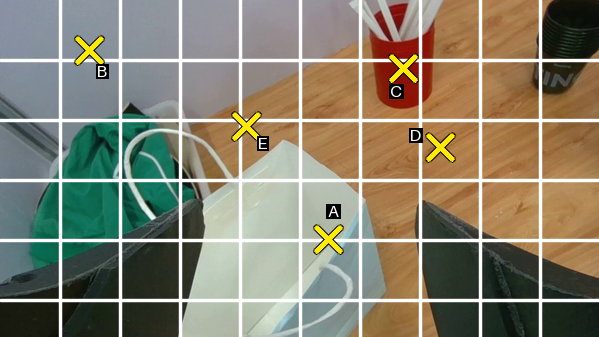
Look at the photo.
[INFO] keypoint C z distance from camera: 627 millimetres.
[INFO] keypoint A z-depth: 528 millimetres.
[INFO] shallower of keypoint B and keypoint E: Keypoint B.
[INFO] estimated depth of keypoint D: 640 millimetres.
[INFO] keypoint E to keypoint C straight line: 335 millimetres.
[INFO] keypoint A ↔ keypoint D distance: 268 millimetres.
